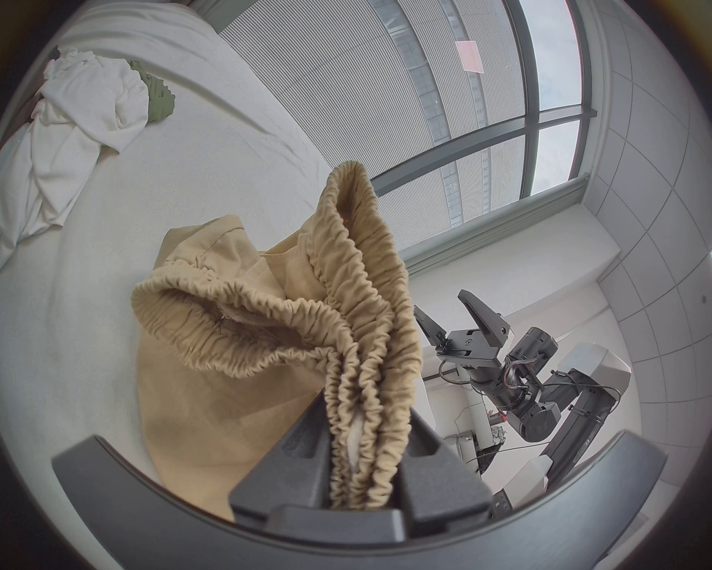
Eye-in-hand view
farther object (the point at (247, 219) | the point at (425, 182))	point at (425, 182)
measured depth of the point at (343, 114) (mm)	890
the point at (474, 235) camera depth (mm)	1639
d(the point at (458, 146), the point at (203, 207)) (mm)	1526
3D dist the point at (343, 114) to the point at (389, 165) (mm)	490
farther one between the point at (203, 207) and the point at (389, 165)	point at (389, 165)
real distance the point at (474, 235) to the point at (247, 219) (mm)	1939
